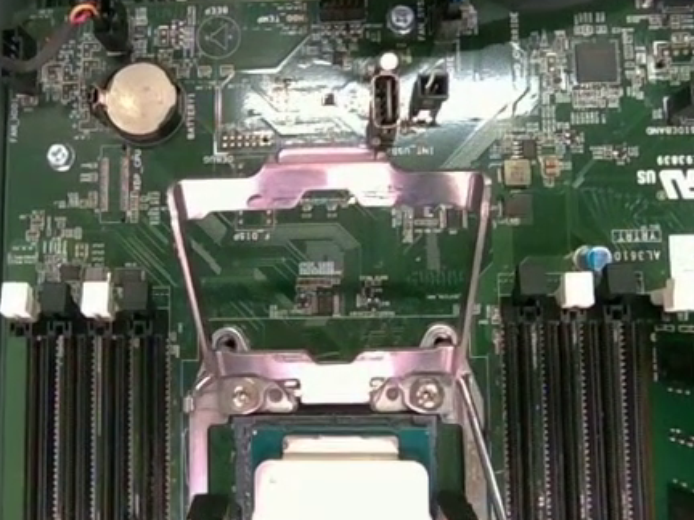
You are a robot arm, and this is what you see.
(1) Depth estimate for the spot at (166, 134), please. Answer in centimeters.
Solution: 16.9 centimeters.
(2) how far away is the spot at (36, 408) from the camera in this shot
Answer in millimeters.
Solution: The depth is 162 millimeters.
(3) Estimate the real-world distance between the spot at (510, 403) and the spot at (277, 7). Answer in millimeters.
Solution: I get 123 millimeters.
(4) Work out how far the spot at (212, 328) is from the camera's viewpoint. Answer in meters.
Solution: Close to 0.167 meters.
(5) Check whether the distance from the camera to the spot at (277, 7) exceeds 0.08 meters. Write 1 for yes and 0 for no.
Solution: 1
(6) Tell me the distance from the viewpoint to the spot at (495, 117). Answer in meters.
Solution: About 0.174 meters.
